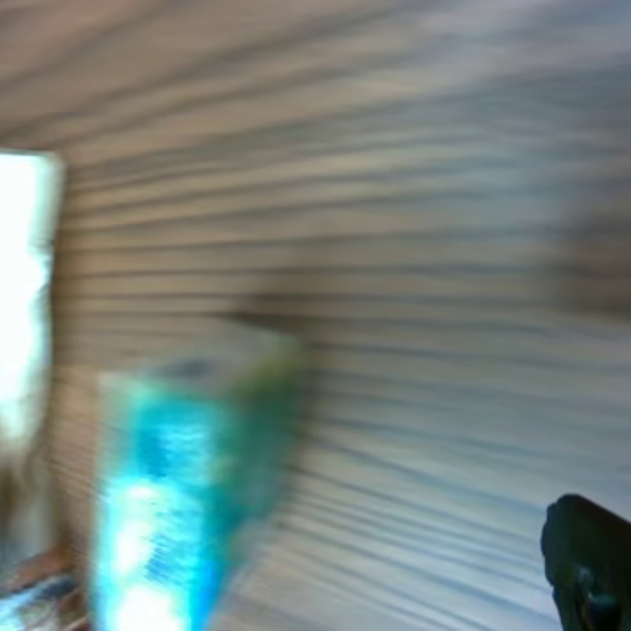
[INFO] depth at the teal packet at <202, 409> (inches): 4.6
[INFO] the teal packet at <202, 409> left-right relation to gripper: left
